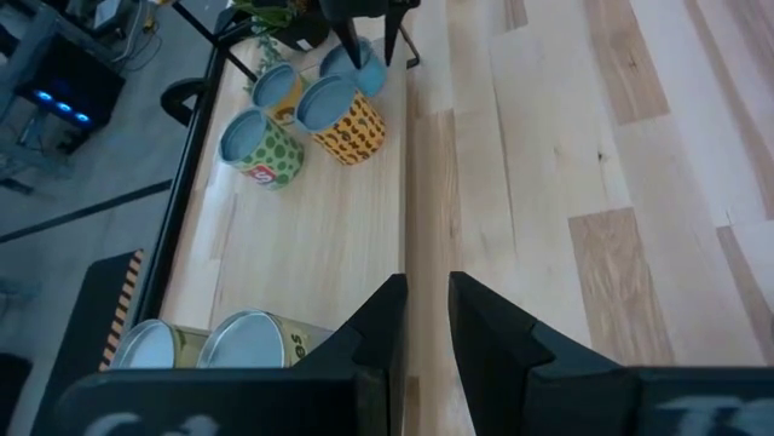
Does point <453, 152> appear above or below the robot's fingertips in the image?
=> Above.
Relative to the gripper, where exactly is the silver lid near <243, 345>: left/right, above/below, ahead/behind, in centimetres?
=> 9.8 centimetres left, then 9.2 centimetres down, then 9.5 centimetres forward.
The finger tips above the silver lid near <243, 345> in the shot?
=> Yes.
